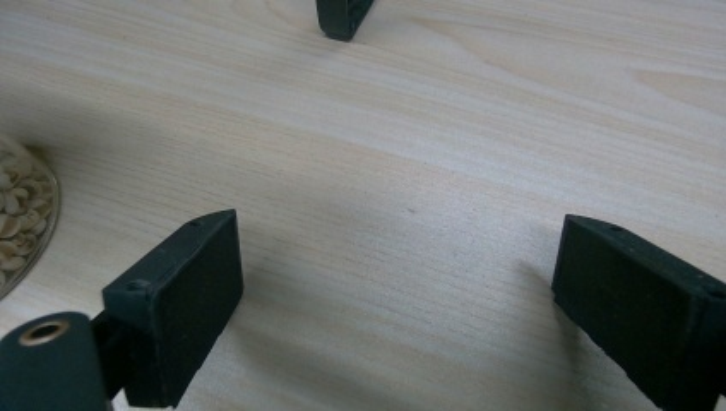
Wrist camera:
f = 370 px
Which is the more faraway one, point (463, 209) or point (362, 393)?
Point (463, 209)
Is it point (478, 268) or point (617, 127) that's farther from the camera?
Point (617, 127)
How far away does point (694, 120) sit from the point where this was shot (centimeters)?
Approximately 13.0 centimetres
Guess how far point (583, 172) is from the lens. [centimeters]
Approximately 11.9 centimetres
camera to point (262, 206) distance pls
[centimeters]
Approximately 11.4 centimetres
